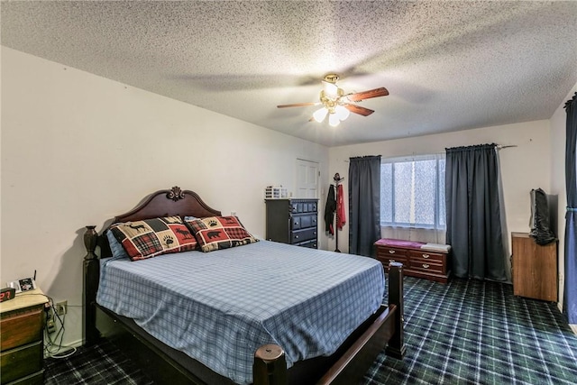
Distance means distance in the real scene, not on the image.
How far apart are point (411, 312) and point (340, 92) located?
2.50 m

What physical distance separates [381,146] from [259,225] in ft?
9.50

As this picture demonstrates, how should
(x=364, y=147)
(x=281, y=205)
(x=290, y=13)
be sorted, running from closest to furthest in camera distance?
(x=290, y=13), (x=281, y=205), (x=364, y=147)

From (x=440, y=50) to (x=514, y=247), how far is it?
2.90 m

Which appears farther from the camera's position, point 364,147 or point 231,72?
point 364,147

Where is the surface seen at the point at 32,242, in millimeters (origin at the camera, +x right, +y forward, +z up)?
(-2031, 2107, -394)

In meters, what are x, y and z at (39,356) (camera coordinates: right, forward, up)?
(-1.67, 1.78, -1.10)

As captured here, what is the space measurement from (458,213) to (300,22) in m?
3.99

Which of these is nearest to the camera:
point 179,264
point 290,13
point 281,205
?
point 290,13

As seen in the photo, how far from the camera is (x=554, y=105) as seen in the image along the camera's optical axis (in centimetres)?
314

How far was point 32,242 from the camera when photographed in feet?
6.92

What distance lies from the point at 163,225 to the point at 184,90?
1423 mm

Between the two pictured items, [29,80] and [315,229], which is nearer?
[29,80]

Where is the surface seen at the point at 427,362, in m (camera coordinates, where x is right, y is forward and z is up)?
(1.09, 2.07, -1.33)

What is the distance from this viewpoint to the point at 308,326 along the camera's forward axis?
1368 millimetres

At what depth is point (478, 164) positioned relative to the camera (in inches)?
164

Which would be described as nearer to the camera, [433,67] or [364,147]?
[433,67]

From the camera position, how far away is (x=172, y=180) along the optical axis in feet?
9.96

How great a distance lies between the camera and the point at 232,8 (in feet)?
5.13

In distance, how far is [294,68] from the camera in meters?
2.26

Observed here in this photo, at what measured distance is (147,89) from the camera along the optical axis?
9.14 feet

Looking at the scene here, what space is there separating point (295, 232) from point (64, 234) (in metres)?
2.63

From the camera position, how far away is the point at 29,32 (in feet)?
5.97
